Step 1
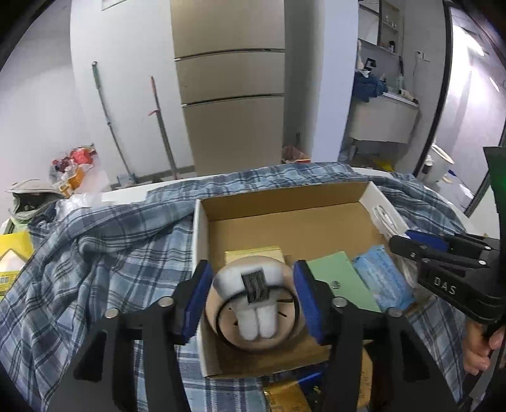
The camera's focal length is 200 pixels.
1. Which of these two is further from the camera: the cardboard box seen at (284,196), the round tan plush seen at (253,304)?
The cardboard box
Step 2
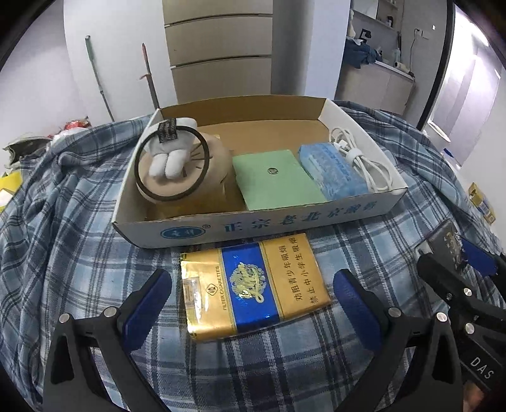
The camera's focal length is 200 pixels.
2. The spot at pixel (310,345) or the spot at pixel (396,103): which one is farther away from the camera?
The spot at pixel (396,103)
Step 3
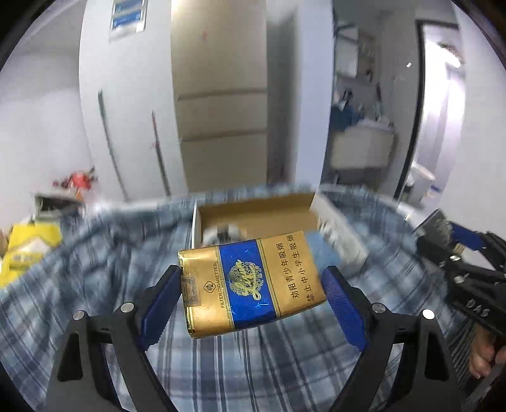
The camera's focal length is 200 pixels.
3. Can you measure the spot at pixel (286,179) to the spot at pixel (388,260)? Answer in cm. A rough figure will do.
133 cm
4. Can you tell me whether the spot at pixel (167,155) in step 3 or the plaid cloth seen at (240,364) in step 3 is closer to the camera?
The plaid cloth seen at (240,364) in step 3
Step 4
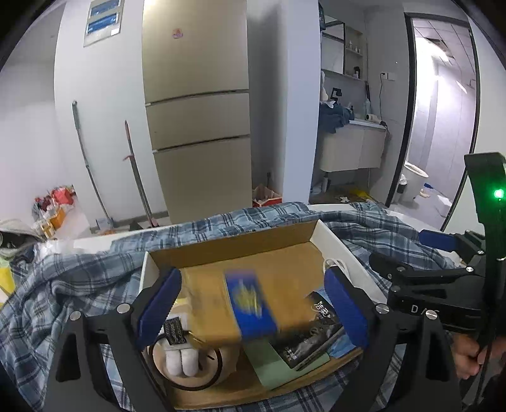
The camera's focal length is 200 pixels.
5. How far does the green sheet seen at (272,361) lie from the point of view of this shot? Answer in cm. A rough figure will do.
14 cm
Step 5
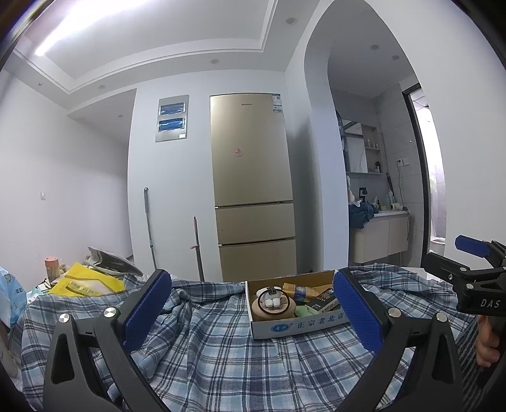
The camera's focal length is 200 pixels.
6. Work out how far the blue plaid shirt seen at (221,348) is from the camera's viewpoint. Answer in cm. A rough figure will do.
25 cm
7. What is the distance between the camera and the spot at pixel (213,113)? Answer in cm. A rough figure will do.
120 cm
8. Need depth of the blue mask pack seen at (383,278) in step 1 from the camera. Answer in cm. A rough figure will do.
15 cm
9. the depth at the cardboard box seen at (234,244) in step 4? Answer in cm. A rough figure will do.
25 cm
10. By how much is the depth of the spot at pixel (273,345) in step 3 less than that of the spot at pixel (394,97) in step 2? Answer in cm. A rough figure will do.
87 cm
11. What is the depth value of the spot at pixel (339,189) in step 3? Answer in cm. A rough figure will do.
39 cm
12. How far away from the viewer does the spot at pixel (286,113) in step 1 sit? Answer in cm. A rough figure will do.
135 cm
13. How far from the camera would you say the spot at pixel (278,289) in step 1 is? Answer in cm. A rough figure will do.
12 cm
